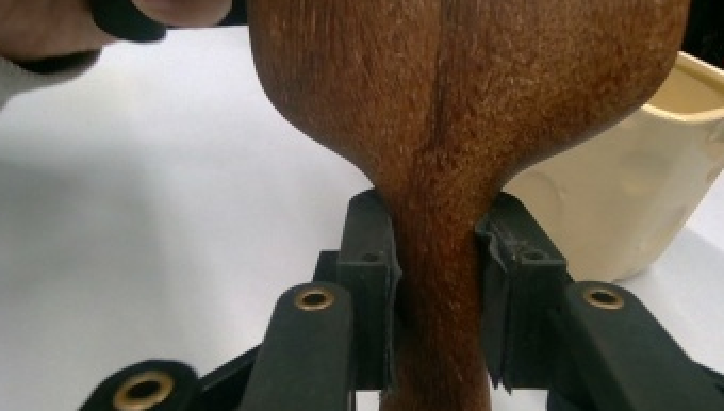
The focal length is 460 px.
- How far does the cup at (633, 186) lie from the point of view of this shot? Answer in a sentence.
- That's 18.7 cm.
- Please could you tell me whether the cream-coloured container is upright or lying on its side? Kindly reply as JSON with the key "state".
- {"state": "upright"}
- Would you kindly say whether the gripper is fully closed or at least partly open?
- The gripper is partly open, with its jaws on either side of an object.
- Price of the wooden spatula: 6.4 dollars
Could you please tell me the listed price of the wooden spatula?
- The wooden spatula is listed at 6.4 dollars.
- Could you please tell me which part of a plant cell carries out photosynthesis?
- The chloroplast
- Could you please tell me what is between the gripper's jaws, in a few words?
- A brown wooden utensil's handle
